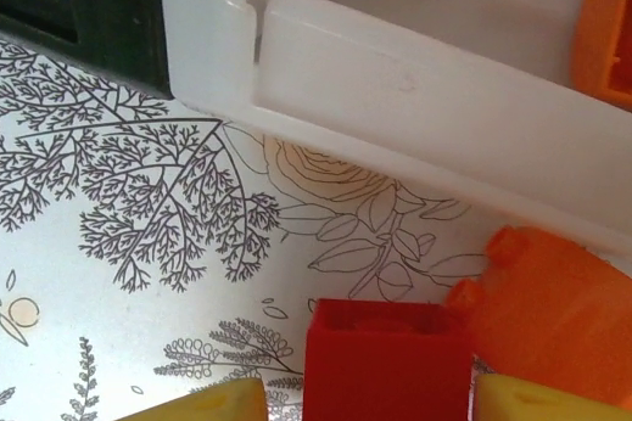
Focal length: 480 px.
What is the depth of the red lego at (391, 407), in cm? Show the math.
Real span ≈ 2.8 cm
Edge pixels: (303, 403), (466, 412)
Span in pixels = √((466 - 303)² + (412 - 403)²) = 163 px
Depth = focal length × real span / span in pixels = 480 × 2.8 / 163 = 8.2 cm
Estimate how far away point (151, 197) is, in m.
0.12
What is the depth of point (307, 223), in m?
0.12
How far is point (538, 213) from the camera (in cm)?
8.8
